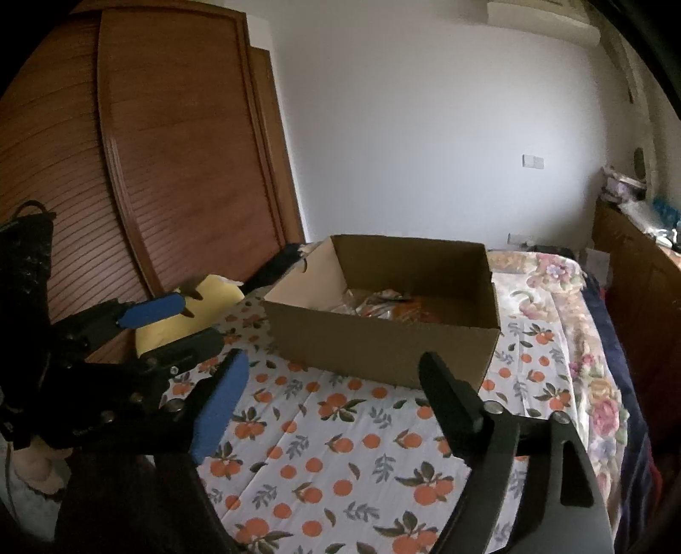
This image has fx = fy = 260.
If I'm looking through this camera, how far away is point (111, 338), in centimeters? About 14.9 cm.
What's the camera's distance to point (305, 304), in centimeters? The camera is 44.6 cm from point (305, 304).
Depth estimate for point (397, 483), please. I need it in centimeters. 21.9 cm or so.
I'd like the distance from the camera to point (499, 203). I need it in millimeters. Roughly 1590 mm.
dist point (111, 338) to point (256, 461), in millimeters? Roughly 225 mm.
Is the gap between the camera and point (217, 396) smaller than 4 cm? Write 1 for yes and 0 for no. 0
